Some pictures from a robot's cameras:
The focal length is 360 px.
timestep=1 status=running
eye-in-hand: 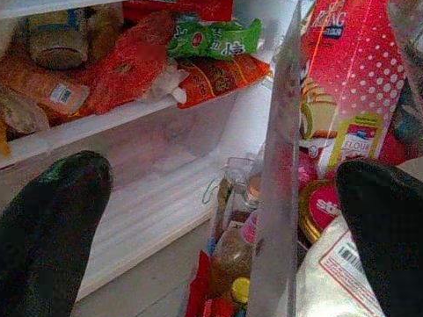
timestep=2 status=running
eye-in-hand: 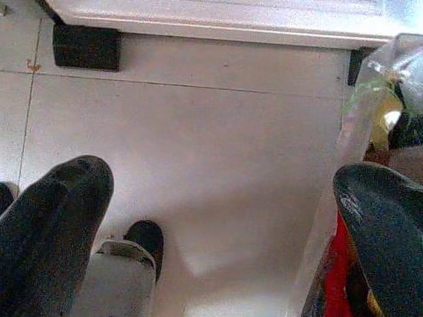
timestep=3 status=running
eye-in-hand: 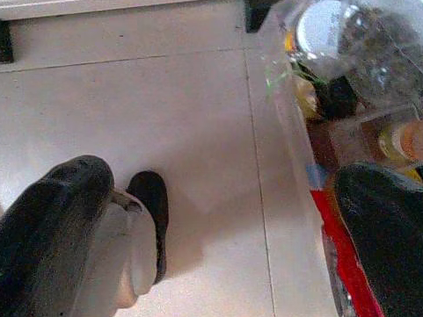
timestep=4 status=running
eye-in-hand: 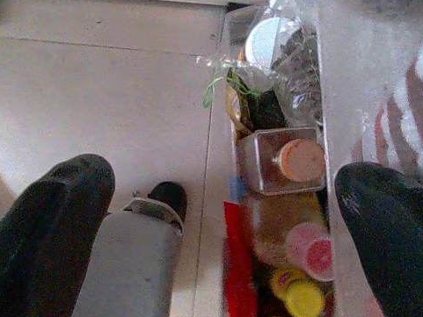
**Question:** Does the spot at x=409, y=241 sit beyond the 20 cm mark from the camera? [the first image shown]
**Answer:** No

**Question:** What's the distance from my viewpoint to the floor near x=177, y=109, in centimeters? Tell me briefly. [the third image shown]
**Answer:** Somewhere near 63.5 cm.

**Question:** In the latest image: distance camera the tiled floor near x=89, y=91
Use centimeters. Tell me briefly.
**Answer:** I'd estimate 62.3 cm.

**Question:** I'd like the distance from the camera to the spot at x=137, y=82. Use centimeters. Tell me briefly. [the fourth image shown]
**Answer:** Somewhere near 63.0 cm.

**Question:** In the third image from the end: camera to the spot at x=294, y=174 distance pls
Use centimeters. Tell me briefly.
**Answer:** Depth: 65.1 cm.

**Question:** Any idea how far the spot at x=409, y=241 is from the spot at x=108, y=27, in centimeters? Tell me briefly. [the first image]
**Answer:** It comes to 51.9 cm.

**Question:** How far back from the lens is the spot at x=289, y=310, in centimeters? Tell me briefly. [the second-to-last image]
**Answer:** Somewhere near 66.8 cm.

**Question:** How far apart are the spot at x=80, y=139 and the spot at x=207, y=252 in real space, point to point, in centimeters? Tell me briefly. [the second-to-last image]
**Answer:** About 30.6 cm, straight-line.

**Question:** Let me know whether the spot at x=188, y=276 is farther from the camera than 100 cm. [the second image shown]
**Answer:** No

